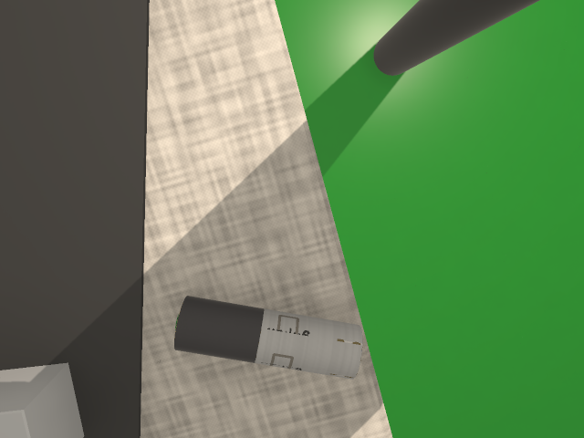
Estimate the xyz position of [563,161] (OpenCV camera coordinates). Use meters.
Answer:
(0.639, -0.136, 1.051)

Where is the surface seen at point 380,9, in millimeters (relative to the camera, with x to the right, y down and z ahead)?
(194, -460, 982)

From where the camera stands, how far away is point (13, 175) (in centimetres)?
17.0

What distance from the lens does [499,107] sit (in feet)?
3.36

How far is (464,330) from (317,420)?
1.04 metres

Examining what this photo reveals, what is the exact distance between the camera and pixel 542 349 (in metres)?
1.14

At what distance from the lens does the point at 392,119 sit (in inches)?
40.36

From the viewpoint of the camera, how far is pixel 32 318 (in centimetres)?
18.1

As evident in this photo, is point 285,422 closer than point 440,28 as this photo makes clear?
Yes

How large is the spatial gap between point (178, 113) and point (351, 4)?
0.93 m

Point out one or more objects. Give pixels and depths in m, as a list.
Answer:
- battery (268, 338): 0.166 m

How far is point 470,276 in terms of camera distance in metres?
1.10

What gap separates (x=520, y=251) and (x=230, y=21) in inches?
43.39

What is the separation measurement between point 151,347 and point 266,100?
11.1cm

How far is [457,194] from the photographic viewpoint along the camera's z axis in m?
1.06

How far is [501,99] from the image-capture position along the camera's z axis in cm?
102.2

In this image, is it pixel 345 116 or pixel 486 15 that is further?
pixel 345 116

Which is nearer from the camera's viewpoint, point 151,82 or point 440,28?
point 151,82
